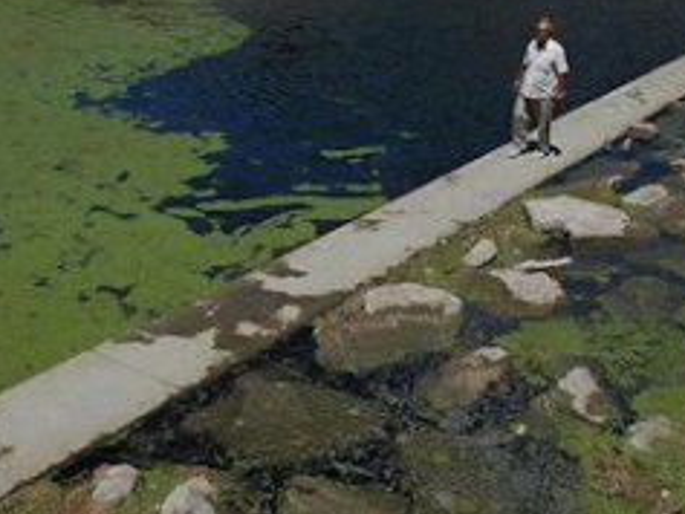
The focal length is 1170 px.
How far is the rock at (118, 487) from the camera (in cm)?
682.8
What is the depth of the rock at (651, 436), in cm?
764.8
